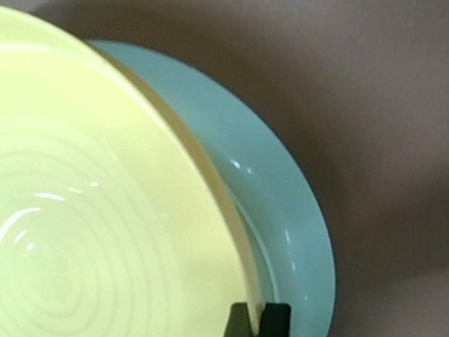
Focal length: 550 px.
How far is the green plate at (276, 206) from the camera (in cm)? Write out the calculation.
Physical span: about 11.9 cm
Edge pixels: (162, 54), (331, 317)
Span in pixels = sqrt((331 - 162)^2 + (317 - 54)^2) = 313 px
Depth = focal length * physical span / span in pixels = 550 * 11.9 / 313 = 20.9 cm
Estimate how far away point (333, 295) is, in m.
0.211
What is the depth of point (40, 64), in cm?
17.0
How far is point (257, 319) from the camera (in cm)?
14.7
